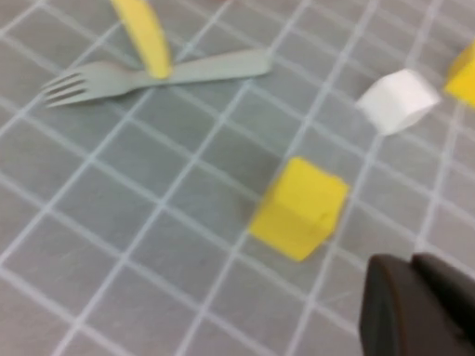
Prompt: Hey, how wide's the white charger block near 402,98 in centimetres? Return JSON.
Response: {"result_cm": 4.5}

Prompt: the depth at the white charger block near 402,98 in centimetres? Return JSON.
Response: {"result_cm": 37.3}

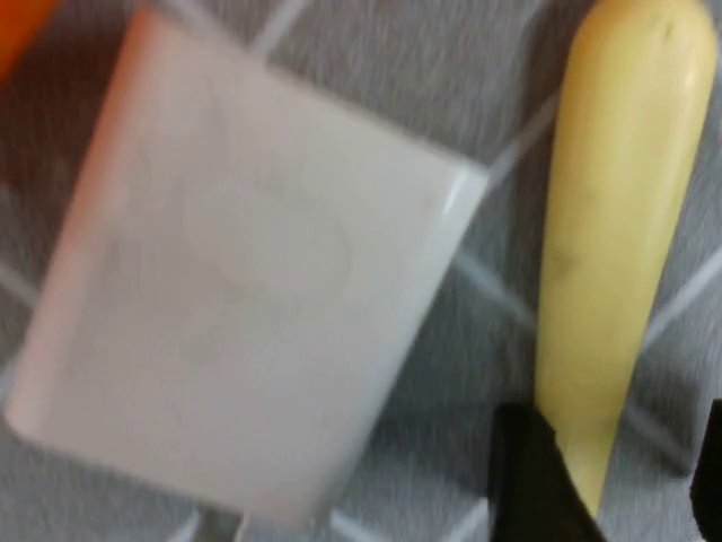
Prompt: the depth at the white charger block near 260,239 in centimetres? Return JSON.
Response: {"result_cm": 7.9}

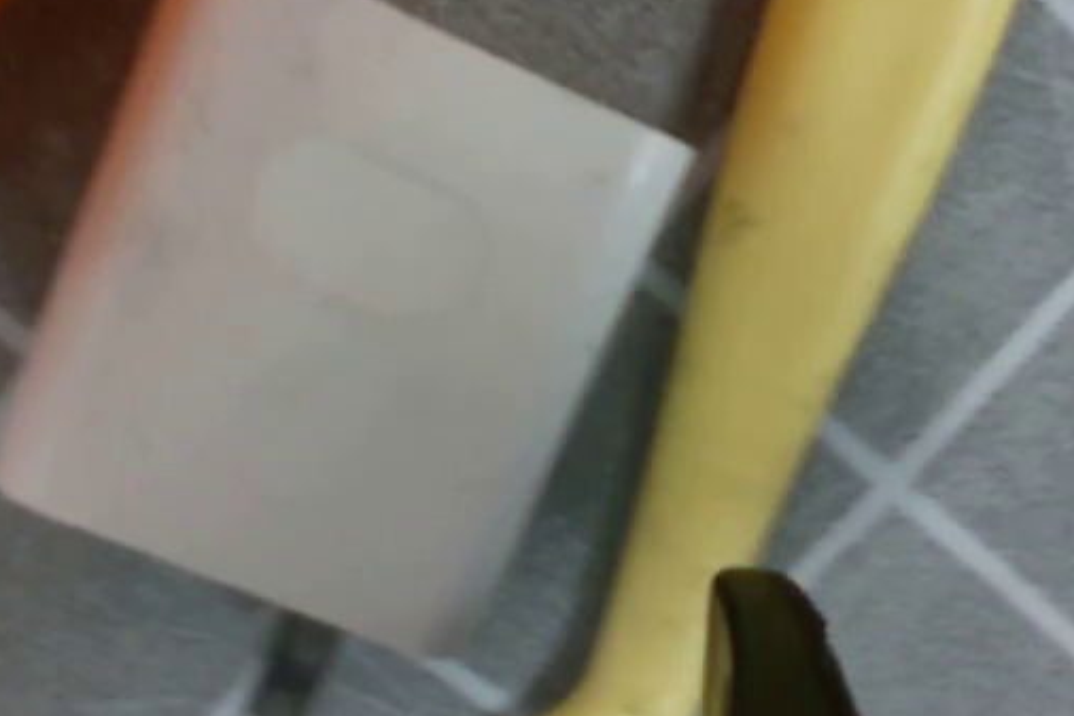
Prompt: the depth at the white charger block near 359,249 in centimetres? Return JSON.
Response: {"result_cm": 10.5}

